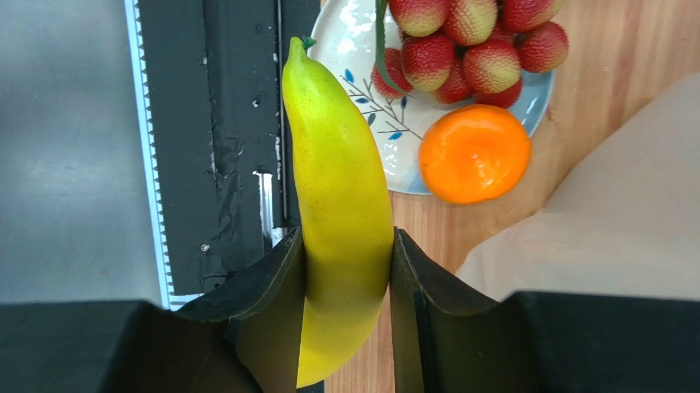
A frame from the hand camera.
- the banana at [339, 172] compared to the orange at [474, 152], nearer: The banana.
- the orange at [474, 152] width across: 8.1 cm.
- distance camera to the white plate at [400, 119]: 31.2 cm.
